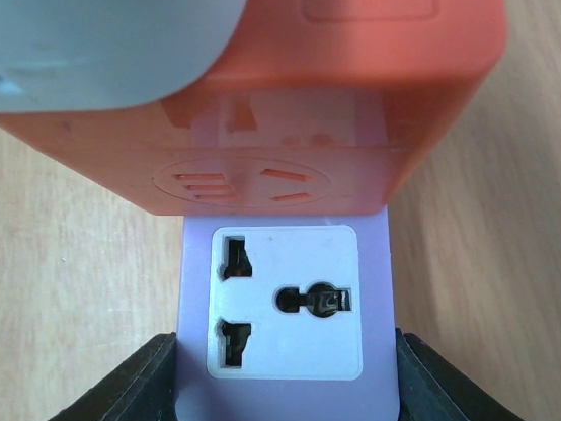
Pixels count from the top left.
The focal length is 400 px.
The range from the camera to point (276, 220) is 0.092 m.
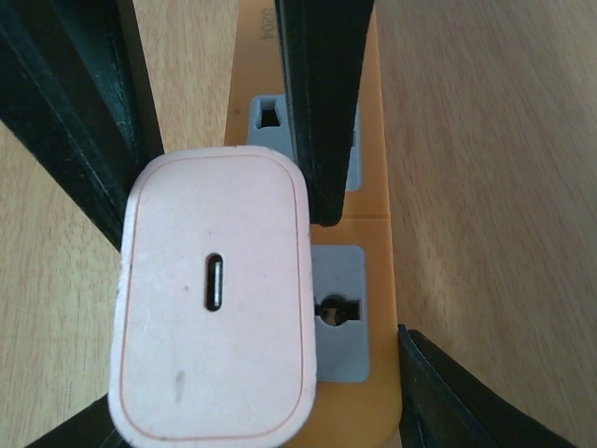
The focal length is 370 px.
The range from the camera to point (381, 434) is 0.078 m.
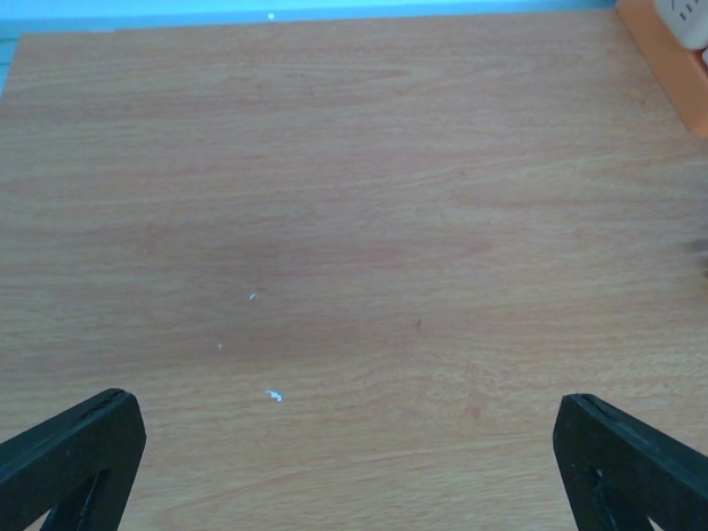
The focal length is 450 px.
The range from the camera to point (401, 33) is 0.370 m.
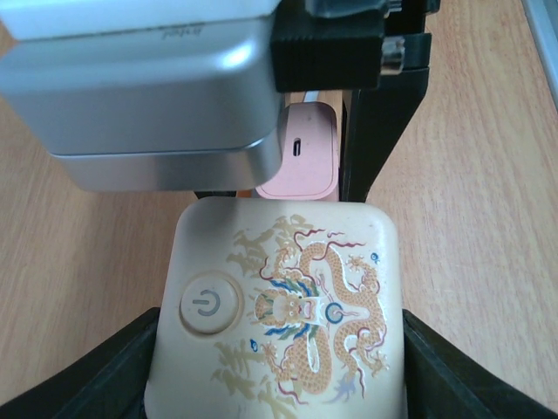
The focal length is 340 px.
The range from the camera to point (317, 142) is 0.119 m.
